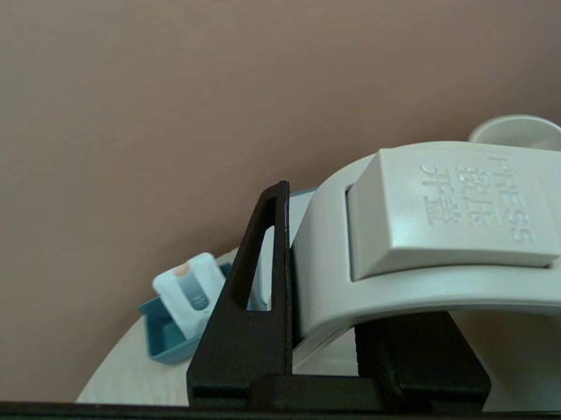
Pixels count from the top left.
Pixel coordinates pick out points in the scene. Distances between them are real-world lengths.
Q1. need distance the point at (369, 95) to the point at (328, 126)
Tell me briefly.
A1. About 5.0 centimetres, straight-line.

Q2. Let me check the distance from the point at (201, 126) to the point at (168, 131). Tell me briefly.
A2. About 3.0 centimetres.

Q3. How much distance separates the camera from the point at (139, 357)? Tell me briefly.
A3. Roughly 43.7 centimetres.

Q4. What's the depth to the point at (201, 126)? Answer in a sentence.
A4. The camera is 34.7 centimetres from the point at (201, 126).

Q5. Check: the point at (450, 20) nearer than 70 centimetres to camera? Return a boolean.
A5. true

